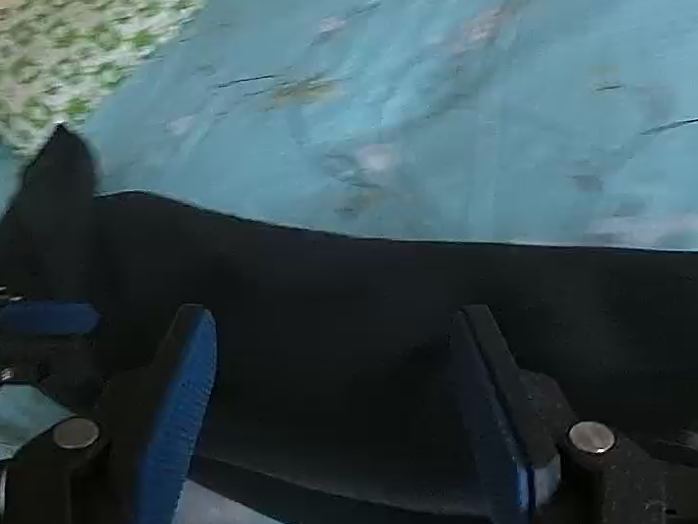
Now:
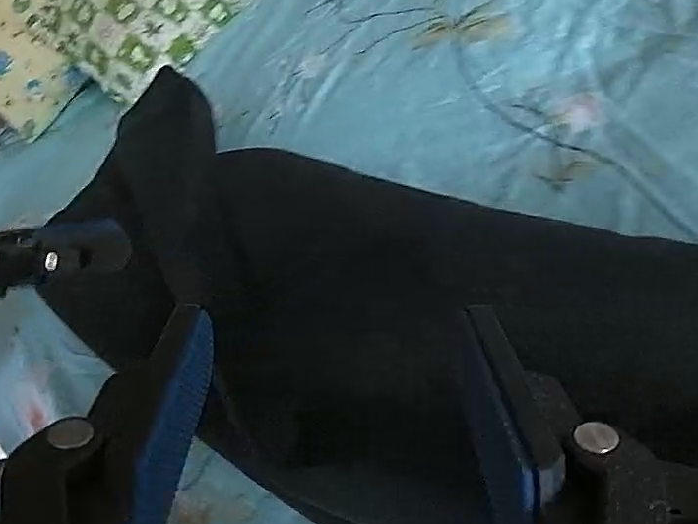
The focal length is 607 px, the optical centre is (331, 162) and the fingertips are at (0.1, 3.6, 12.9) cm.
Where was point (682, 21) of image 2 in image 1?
[473, 81]
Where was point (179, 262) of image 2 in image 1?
[68, 289]
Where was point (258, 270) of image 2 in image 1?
[129, 291]
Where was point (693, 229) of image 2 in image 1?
[439, 239]
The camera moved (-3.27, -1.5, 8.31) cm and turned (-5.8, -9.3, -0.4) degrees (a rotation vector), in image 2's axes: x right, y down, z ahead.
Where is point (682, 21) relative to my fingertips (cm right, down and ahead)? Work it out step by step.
Same point in image 1: (473, 81)
Lens distortion: too large to triangulate
Depth ≈ 27.4 cm
Right of the camera ≈ 18.5 cm
Down from the camera ≈ -7.4 cm
Offset = (right, down, depth) − fingertips = (18.5, -7.4, 27.4) − (0.1, 3.6, 12.9) = (18.4, -11.0, 14.5) cm
Would the fingertips close on that exact spot? no
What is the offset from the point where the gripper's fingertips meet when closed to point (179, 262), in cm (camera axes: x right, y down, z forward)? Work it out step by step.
Same point in image 1: (68, 289)
Lens distortion: too large to triangulate
Depth ≈ 32.0 cm
Right of the camera ≈ -8.2 cm
Down from the camera ≈ 5.5 cm
Offset = (right, down, depth) − fingertips = (-8.2, 5.5, 32.0) − (0.1, 3.6, 12.9) = (-8.3, 1.9, 19.1) cm
Would the fingertips close on that exact spot? no
